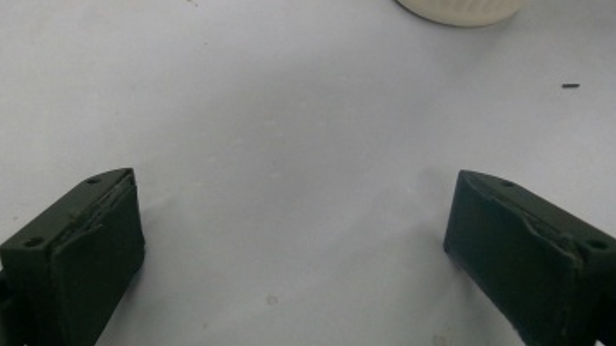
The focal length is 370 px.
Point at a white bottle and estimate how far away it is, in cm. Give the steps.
Location: (457, 7)
Edge pixels: (407, 8), (519, 8)
Size in pixels = 519 - 407 = 112 px
Real size ≈ 4.0 cm
Distance = focal length · real size / size in pixels = 370 · 4.0 / 112 = 13.2 cm
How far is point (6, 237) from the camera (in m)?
0.101
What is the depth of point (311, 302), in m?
0.097
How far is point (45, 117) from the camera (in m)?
0.117
